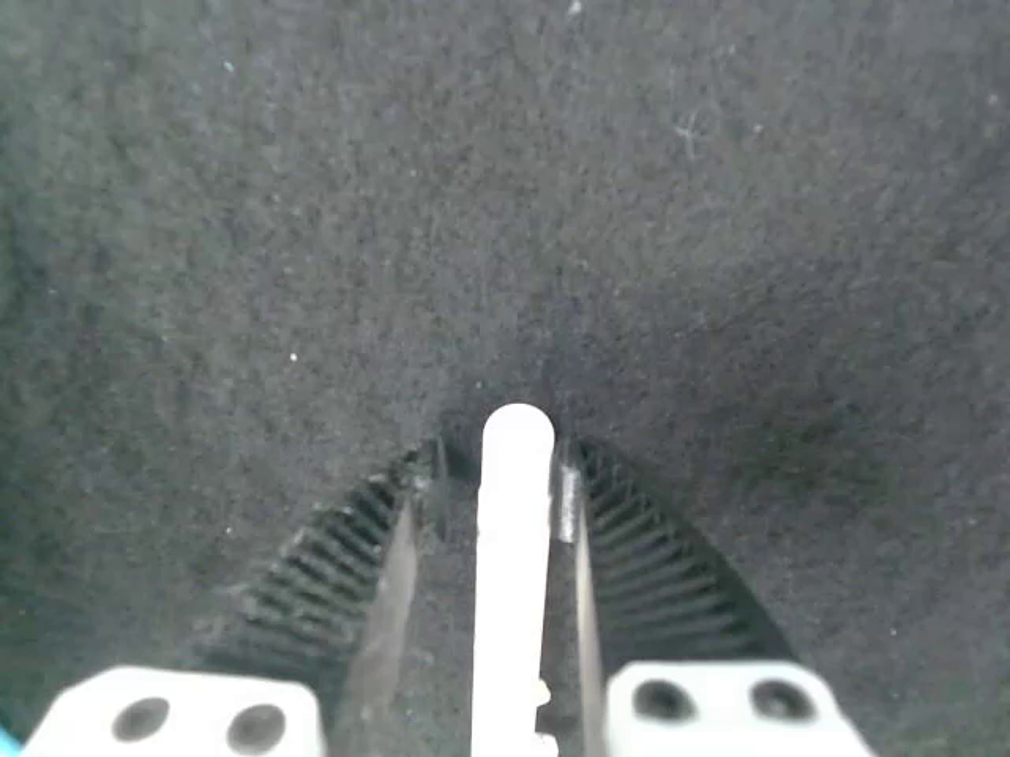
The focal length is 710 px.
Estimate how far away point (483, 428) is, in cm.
12.2
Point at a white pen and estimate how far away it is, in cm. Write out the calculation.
Location: (515, 535)
Edge pixels: (475, 580), (546, 580)
Size in the image = 546 - 475 = 71 px
Physical size ≈ 1.2 cm
Depth = focal length × physical size / size in the image = 710 × 1.2 / 71 = 12.0 cm
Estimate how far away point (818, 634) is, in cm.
13.6
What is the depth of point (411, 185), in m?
0.11
